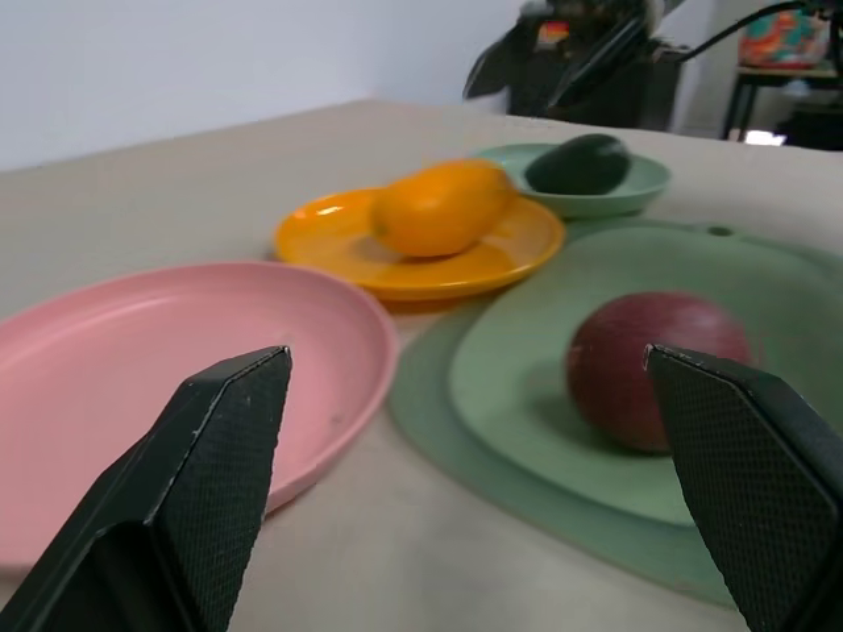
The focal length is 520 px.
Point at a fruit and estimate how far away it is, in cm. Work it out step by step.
Location: (431, 213)
Edges: (426, 168), (461, 251)
Size in the image = √((461 − 426)² + (251 − 168)²) = 90 px
Real size ≈ 5.9 cm
Distance from the camera = focal length × real size ÷ size in the image = 520 × 5.9 ÷ 90 = 34.1 cm
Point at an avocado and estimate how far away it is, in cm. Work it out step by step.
Location: (593, 163)
Edges: (530, 164), (630, 164)
Size in the image = 630 − 530 = 100 px
Real size ≈ 8.5 cm
Distance from the camera = focal length × real size ÷ size in the image = 520 × 8.5 ÷ 100 = 44.2 cm
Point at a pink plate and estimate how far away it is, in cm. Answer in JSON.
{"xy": [95, 358], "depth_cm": 25.1}
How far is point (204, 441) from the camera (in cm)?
6.6
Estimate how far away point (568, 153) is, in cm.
43.9
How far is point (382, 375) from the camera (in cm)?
20.9
